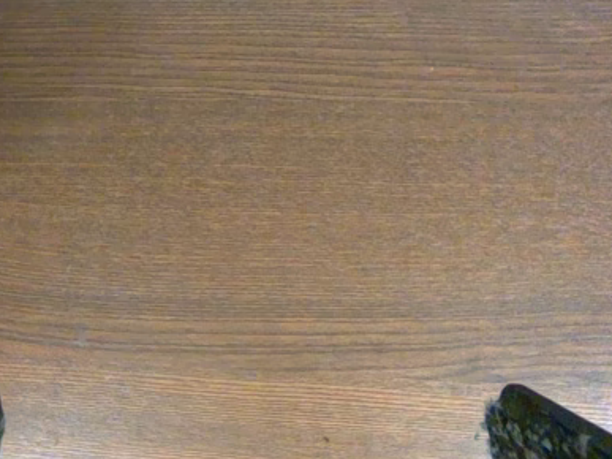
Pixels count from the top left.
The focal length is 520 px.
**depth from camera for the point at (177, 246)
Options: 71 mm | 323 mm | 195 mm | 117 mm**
323 mm

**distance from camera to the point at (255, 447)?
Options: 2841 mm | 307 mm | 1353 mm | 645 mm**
307 mm

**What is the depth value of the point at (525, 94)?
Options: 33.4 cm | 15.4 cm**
33.4 cm

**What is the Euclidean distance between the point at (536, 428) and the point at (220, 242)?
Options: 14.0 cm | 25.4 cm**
25.4 cm

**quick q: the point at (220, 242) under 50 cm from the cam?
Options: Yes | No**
Yes

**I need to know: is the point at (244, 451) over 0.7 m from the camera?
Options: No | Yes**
No

